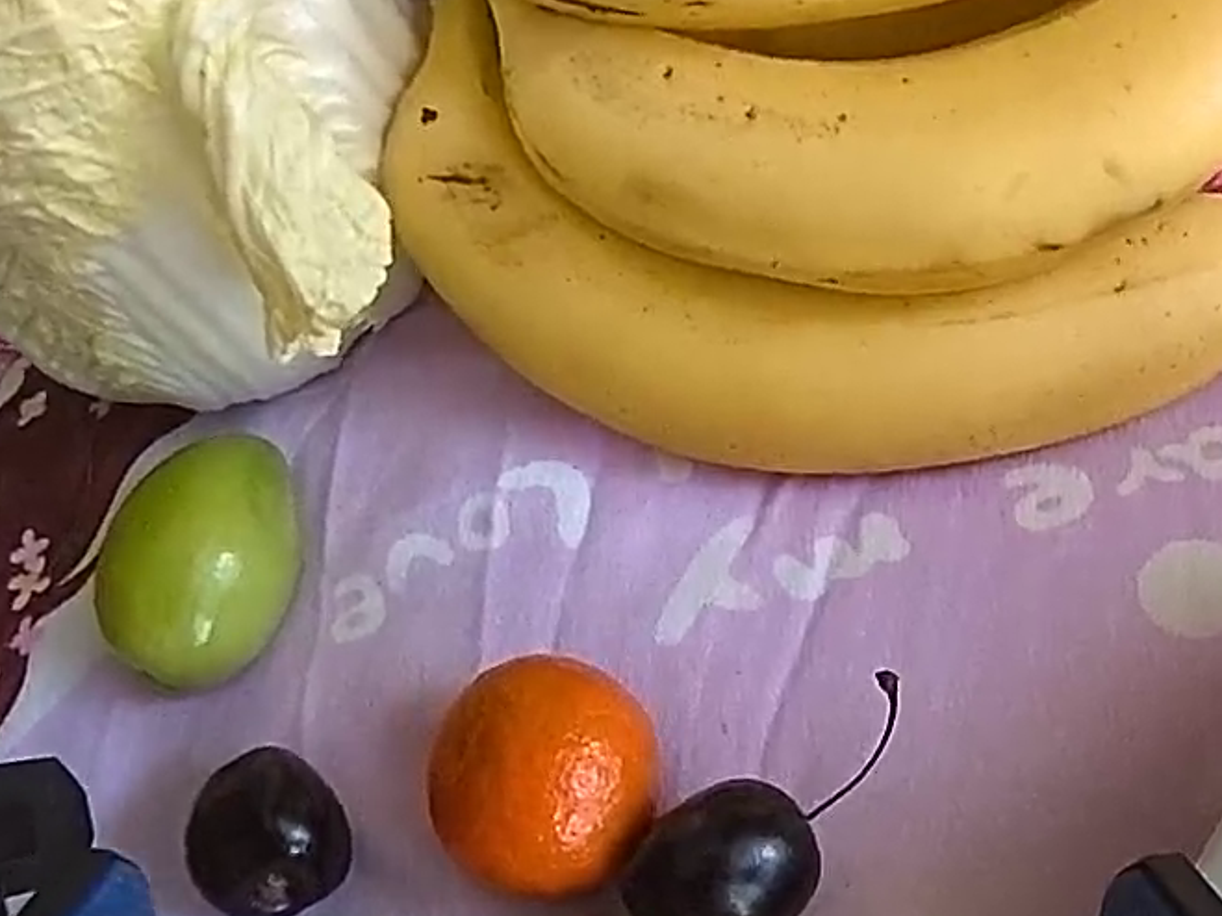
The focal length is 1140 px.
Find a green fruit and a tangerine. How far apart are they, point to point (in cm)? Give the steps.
Green fruit: pixel (199, 549), depth ≈ 19.4 cm
Tangerine: pixel (538, 751), depth ≈ 15.8 cm
Offset across the image ≈ 6.9 cm
Depth offset = 19.4 - 15.8 = 3.6 cm
Distance = √(offset across the image² + depth offset²) = √(6.9² + 3.6²) = 7.8 cm
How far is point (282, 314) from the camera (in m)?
0.157
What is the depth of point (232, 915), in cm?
17.3
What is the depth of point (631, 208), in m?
0.167
